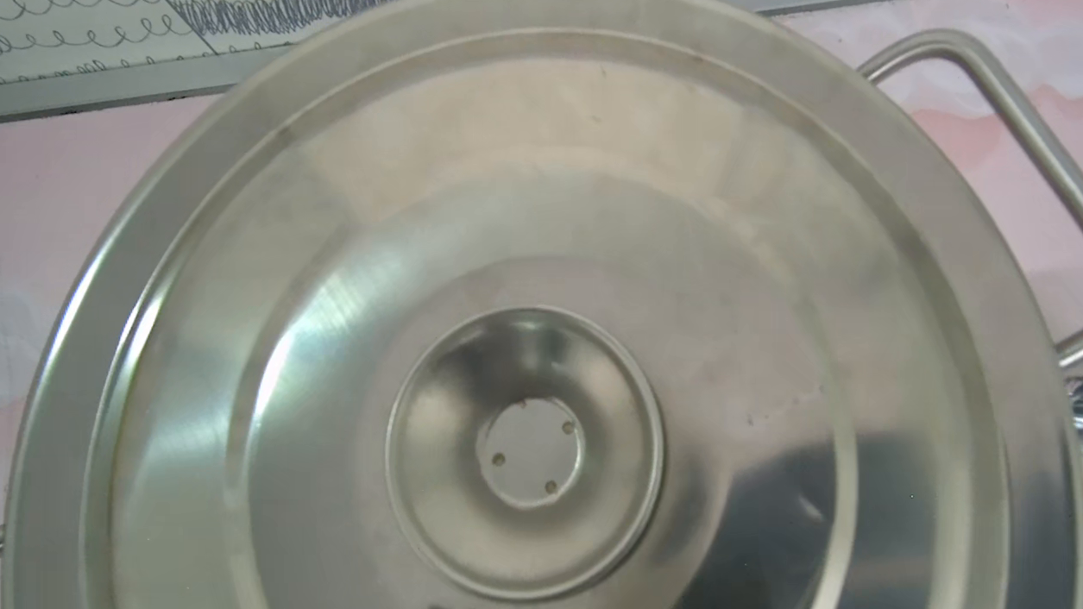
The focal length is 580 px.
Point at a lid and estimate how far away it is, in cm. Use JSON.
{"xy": [548, 370], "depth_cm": 13.4}
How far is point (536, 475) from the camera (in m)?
0.13
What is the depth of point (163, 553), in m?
0.14
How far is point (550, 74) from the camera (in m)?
0.16
